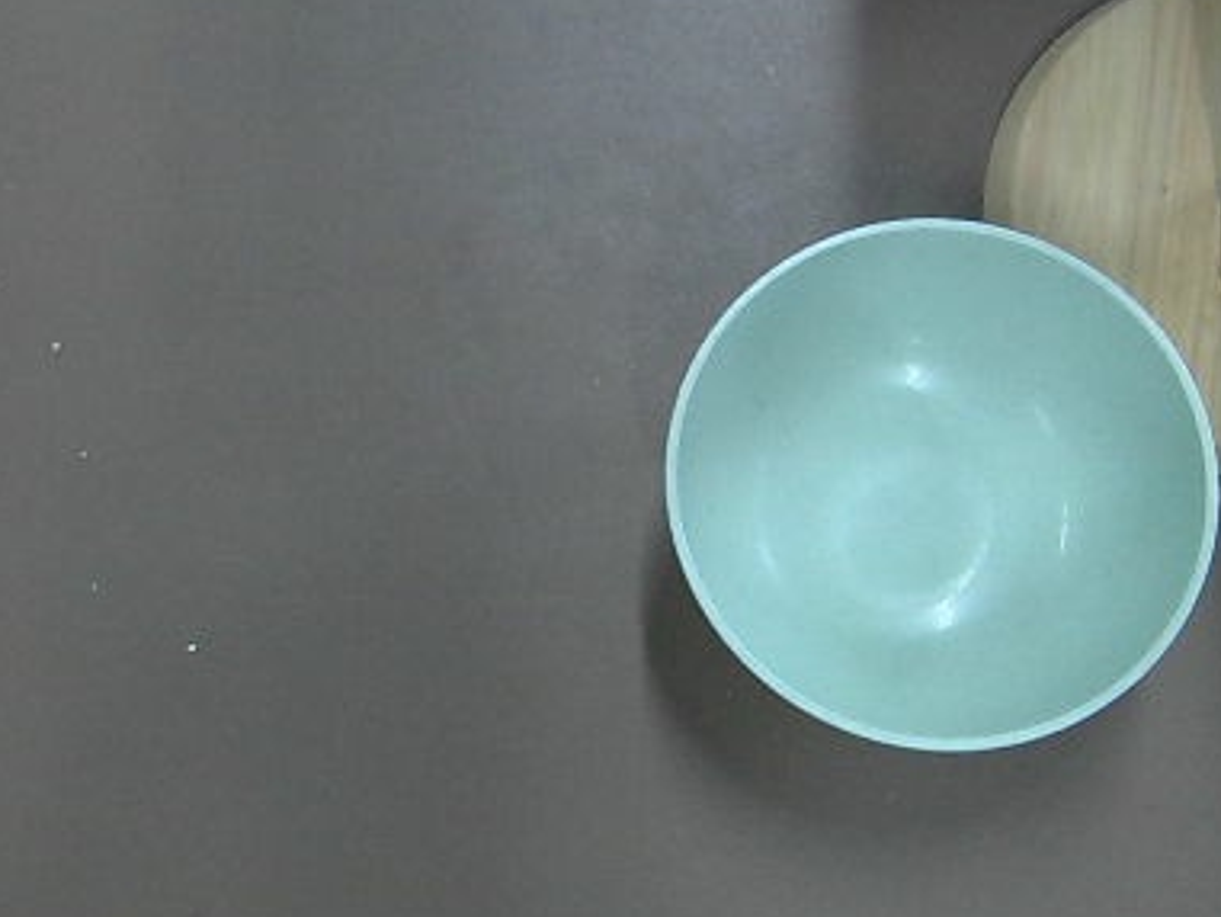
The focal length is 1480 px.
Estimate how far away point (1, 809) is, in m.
0.426
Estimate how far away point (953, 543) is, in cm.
40.9
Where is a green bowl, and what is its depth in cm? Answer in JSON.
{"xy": [940, 450], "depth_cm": 41.2}
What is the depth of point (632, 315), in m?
0.438
